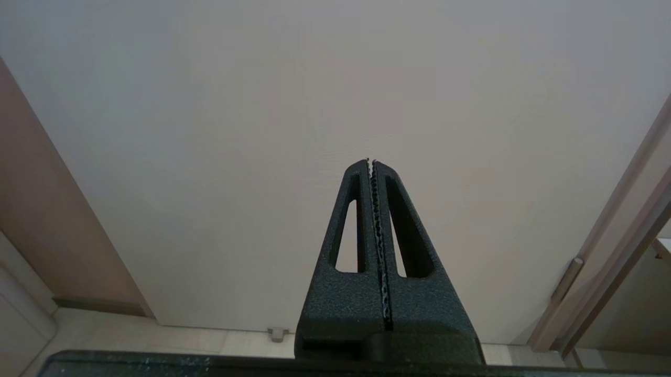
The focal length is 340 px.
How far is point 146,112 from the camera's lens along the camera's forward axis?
1.679ft

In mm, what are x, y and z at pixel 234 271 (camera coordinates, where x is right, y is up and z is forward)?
(-222, -174, 719)

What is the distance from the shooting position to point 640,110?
42.9 centimetres

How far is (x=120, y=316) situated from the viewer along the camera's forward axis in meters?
0.928

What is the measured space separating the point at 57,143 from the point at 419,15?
0.607 metres

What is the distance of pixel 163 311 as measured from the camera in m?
0.855

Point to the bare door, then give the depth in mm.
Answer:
[335, 104], 472 mm

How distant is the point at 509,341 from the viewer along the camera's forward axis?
77.5 cm

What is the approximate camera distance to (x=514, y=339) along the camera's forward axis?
0.767 meters

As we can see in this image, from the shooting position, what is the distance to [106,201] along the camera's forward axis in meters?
0.634

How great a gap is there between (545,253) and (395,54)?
1.457ft

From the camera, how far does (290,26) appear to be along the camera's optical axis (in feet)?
1.375

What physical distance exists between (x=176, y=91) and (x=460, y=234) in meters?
0.511

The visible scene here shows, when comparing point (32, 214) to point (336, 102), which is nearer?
point (336, 102)

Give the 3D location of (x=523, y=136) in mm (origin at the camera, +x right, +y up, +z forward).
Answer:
(259, 74, 471)

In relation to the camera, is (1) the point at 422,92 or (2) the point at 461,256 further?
(2) the point at 461,256

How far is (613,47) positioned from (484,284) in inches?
17.65

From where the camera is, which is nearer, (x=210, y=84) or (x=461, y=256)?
(x=210, y=84)
